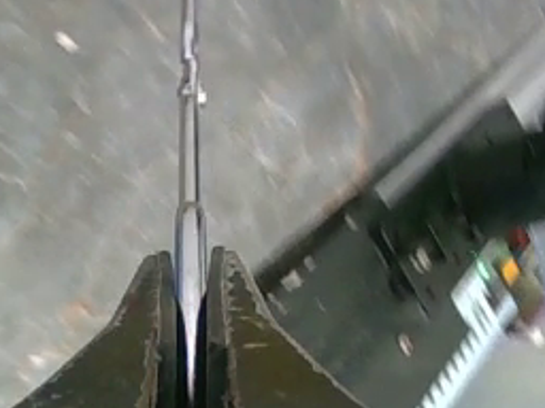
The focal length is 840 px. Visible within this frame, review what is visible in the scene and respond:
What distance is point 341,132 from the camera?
51.8 centimetres

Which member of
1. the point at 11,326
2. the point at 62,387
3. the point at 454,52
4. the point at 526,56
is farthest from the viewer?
the point at 526,56

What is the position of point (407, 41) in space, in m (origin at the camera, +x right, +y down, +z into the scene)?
(0.094, -0.114, 0.589)

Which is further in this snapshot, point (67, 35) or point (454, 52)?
point (454, 52)

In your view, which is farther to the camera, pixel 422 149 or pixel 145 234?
pixel 422 149

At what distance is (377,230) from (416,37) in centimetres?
16.6

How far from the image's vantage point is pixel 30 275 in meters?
0.36

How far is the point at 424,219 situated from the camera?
53.3cm

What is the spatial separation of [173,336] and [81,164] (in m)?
0.30

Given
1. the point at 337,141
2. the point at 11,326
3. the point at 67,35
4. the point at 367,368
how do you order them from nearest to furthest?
the point at 11,326
the point at 67,35
the point at 367,368
the point at 337,141

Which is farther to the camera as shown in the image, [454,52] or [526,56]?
[526,56]

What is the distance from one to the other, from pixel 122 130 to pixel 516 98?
0.37m

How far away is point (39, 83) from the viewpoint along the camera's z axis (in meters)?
0.38

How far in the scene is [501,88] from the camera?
2.146ft

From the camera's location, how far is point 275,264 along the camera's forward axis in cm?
45.7

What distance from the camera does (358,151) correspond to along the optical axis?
523 millimetres

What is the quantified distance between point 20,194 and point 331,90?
226 mm

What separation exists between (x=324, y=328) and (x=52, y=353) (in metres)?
0.16

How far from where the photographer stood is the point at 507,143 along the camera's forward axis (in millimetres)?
528

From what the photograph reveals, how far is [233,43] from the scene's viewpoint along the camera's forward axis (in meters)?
0.47

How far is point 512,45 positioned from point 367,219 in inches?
10.21

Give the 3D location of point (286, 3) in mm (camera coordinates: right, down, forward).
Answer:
(8, -124, 514)

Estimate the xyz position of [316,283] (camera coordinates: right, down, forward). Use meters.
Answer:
(0.023, 0.044, 0.469)
